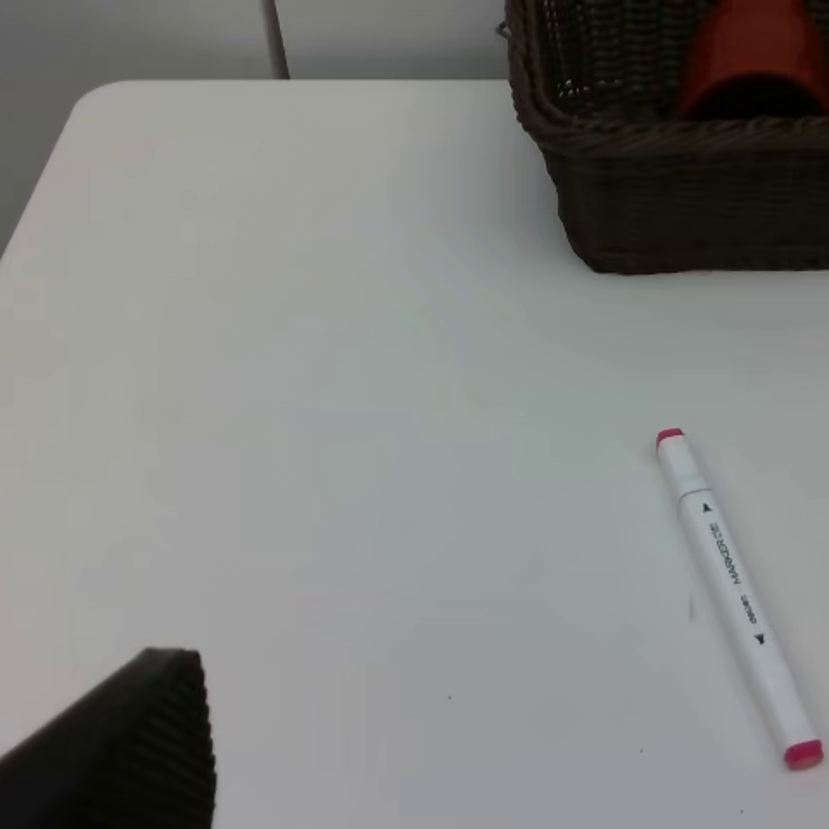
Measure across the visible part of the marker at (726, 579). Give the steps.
Physical size ~ 15.4 cm
Endpoints: (663, 432), (807, 767)
Apparent size = sqrt((807 - 663)**2 + (767 - 432)**2) = 365 px
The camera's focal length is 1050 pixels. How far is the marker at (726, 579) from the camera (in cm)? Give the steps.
Distance = focal length * physical size / apparent size = 1050 * 15.4 / 365 = 44.3 cm
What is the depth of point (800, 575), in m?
0.433
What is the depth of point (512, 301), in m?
0.538
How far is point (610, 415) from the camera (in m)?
0.488
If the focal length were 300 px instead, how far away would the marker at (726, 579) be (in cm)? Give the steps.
Distance = focal length * physical size / apparent size = 300 * 15.4 / 365 = 12.7 cm
